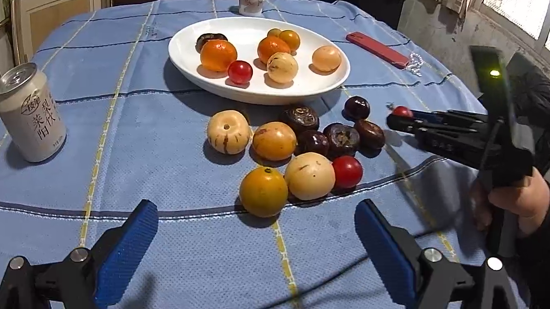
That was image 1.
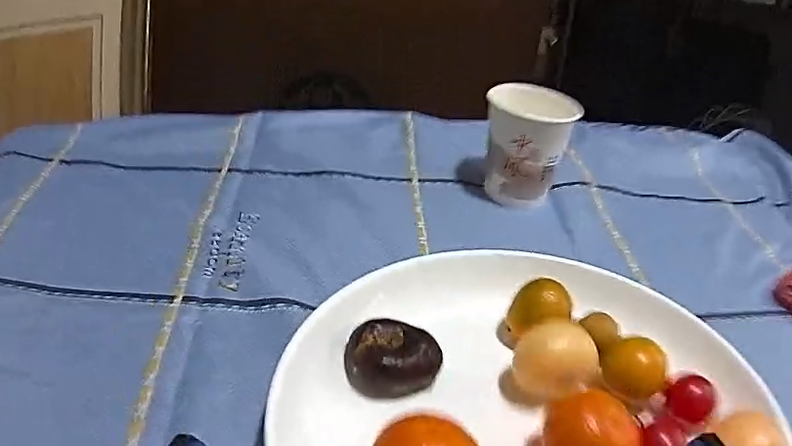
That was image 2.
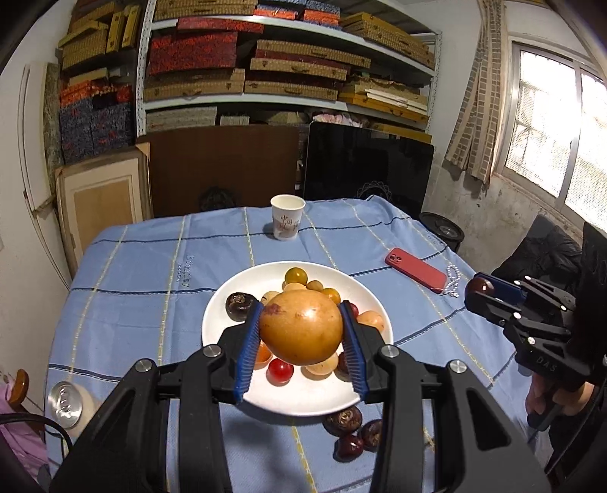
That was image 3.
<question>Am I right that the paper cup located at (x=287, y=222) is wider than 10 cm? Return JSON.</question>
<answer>{"value": false}</answer>
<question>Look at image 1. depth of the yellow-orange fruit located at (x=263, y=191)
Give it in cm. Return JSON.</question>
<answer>{"value_cm": 17.8}</answer>
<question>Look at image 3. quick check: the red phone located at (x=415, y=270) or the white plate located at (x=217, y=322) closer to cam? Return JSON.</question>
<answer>{"value": "white plate"}</answer>
